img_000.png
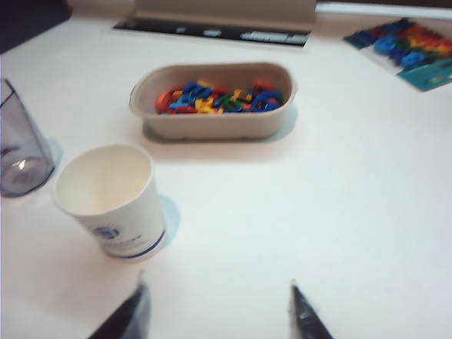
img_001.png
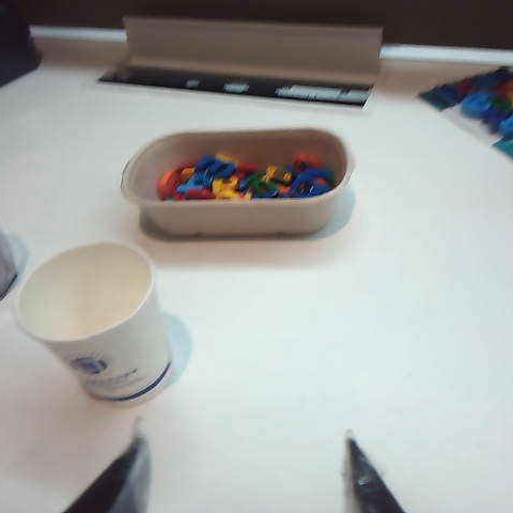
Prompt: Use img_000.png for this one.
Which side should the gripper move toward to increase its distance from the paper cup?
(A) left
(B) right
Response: (B)

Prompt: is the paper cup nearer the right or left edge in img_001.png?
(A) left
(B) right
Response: (A)

